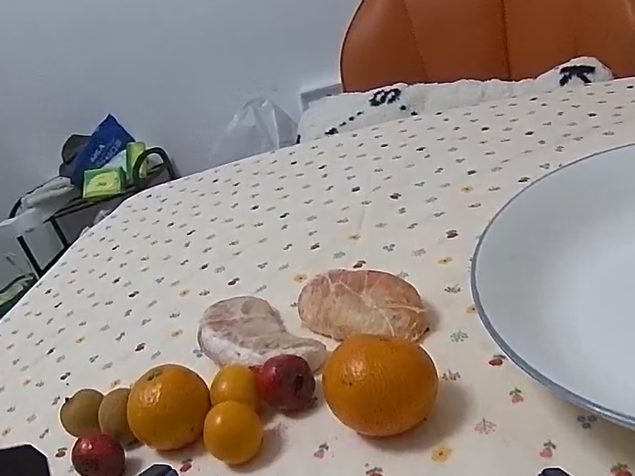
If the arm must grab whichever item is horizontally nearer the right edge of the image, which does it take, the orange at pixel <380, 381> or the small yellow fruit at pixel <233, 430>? the orange
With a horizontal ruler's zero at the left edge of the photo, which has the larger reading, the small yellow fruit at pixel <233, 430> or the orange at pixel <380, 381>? the orange
